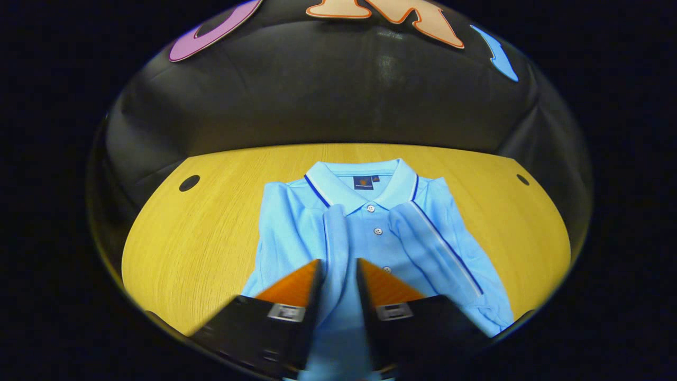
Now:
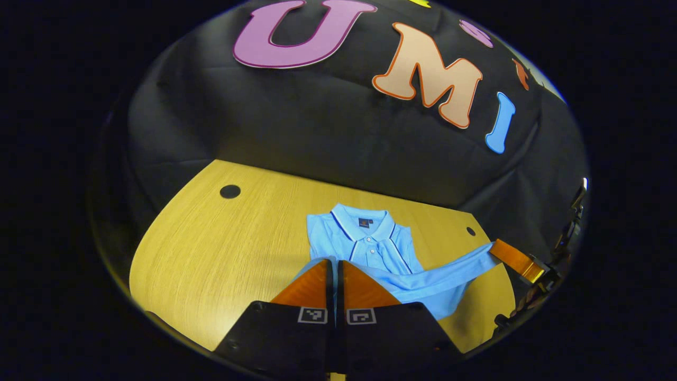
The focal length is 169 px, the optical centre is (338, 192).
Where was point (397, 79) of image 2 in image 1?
[338, 4]
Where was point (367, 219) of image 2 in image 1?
[368, 176]
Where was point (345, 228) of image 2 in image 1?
[327, 196]
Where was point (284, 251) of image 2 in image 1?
[225, 245]
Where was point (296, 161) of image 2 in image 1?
[257, 126]
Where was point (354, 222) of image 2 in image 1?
[344, 184]
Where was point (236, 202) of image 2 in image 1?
[191, 193]
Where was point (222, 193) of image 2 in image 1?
[181, 187]
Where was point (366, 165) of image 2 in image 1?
[347, 103]
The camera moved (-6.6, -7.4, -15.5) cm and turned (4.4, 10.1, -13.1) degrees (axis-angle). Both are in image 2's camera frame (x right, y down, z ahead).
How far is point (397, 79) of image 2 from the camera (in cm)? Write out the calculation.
Match in image 1: (338, 4)
Lens distortion: too large to triangulate
Estimated depth ≈ 27.0 cm
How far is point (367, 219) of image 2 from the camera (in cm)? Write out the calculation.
Match in image 1: (368, 176)
Lens distortion: small
Corrected for the turn = (368, 176) rotated by (-4.4, -10.1, 13.1) degrees = (339, 193)
Disparity in x = 339 − 367 = -28 px
Pixels from centre = 339 − 338 = 1 px
Depth = (focal length × move right − pixels from centre × move ahead) / disparity = (169 × (-6.6) − 1 × (-15.5)) / (-28) = (-1115.4 − (-15.5)) / (-28) = -1099.9 / (-28) = 39.3 cm
